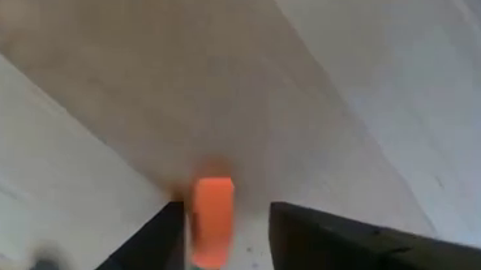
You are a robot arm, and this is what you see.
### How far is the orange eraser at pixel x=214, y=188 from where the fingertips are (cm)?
That's about 1.0 cm.

